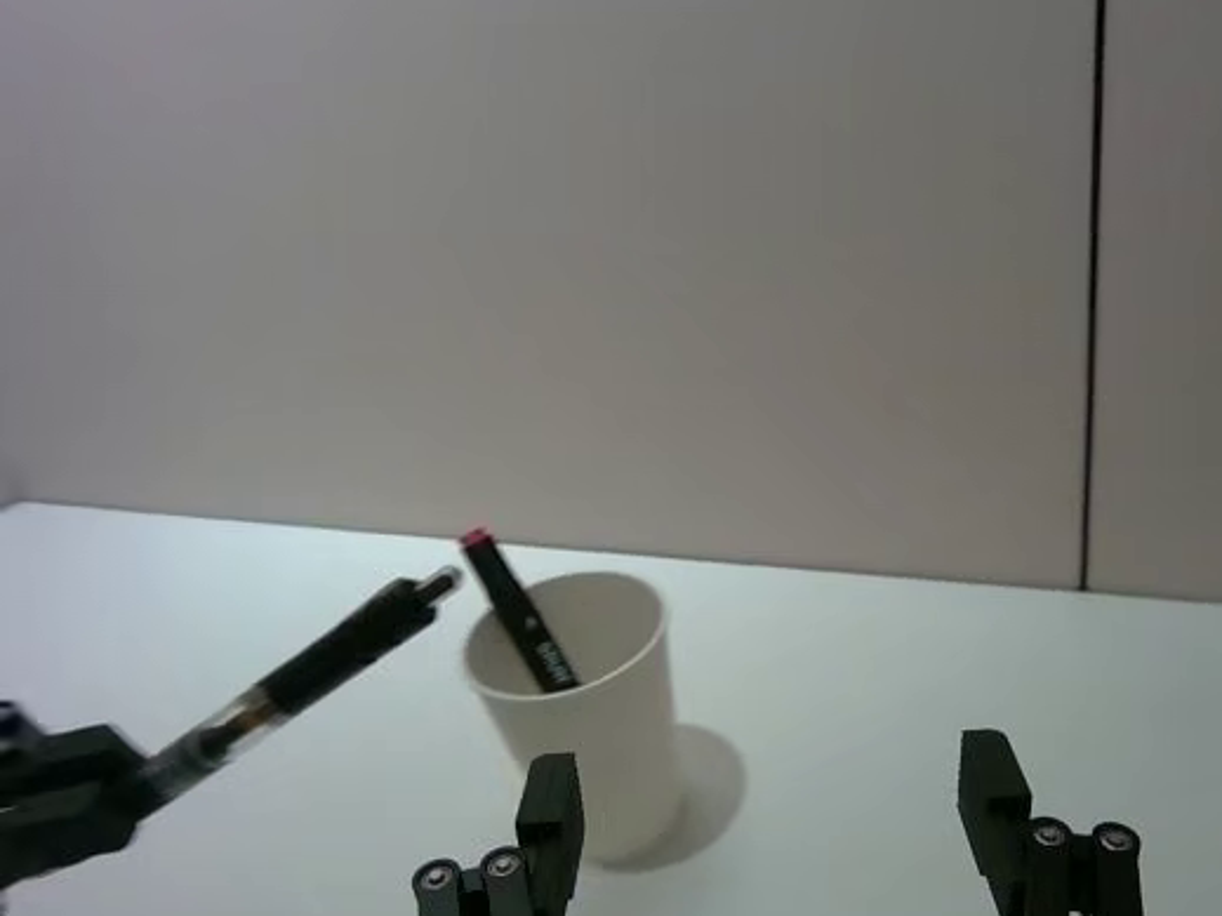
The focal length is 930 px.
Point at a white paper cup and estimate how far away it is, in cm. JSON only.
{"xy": [585, 705], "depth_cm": 35.6}
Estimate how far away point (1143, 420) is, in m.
0.47
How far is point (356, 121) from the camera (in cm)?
54.1
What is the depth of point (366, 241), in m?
0.58
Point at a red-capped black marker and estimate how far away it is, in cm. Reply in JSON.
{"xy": [519, 611], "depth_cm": 39.8}
